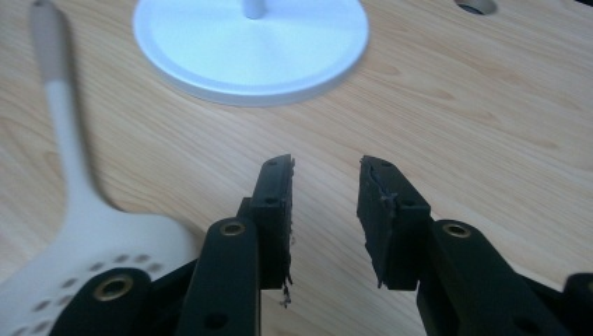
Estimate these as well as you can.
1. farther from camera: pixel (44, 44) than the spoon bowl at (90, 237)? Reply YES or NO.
YES
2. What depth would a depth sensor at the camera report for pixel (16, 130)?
205 mm
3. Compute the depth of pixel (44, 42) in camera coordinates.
235 mm
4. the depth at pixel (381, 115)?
237 mm
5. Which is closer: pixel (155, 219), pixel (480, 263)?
Pixel (480, 263)
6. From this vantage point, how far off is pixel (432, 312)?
68 mm
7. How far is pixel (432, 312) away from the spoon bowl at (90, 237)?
175 mm
